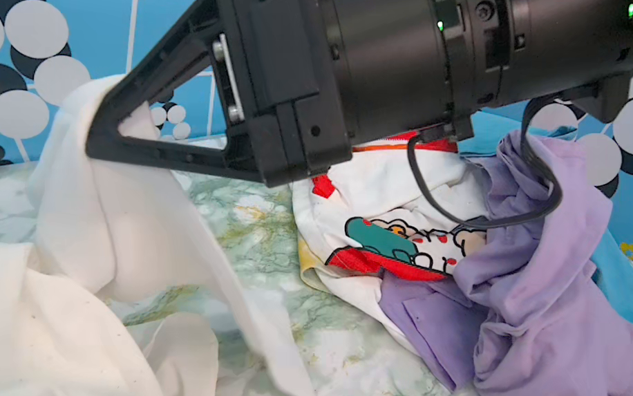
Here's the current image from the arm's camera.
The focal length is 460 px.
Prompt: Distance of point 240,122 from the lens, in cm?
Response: 16.4

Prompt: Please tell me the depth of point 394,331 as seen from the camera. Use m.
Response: 0.455

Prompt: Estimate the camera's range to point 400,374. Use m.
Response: 0.435

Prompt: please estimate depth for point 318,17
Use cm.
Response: 13.2

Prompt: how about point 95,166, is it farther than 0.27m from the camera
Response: no

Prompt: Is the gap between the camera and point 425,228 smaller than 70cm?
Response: yes

